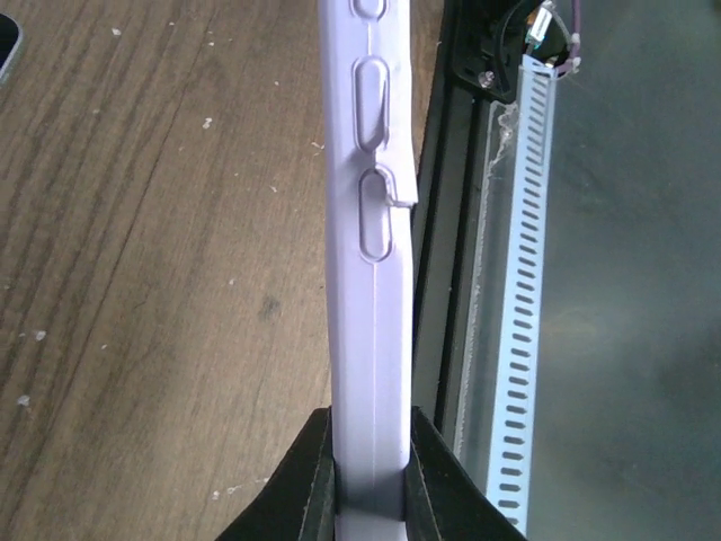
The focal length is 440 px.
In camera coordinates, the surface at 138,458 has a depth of 234 mm.
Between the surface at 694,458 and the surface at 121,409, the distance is 477 mm.
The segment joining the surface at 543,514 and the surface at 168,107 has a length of 389 mm.
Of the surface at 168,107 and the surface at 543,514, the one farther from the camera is the surface at 543,514.
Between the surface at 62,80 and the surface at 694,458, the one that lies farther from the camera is the surface at 694,458.
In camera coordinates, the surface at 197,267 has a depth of 267 mm.
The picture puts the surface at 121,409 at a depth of 236 mm.
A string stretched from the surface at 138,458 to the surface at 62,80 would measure 223 mm.
